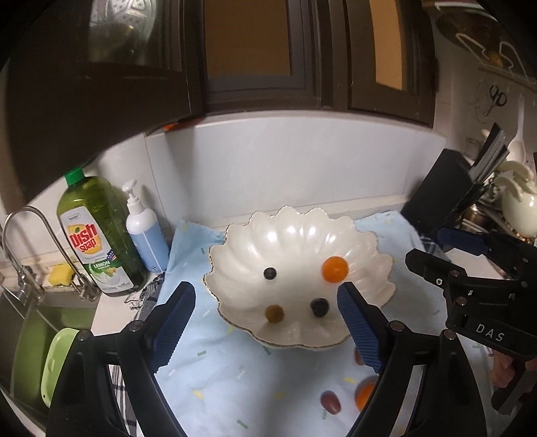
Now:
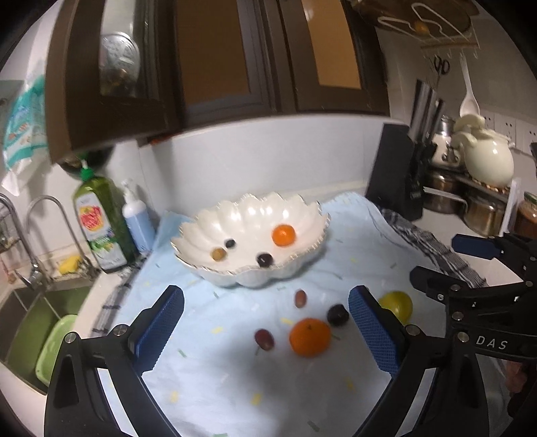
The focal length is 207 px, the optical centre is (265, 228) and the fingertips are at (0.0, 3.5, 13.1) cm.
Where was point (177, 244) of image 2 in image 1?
[209, 282]
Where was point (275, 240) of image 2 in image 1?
[327, 277]
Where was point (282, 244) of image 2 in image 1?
[334, 282]
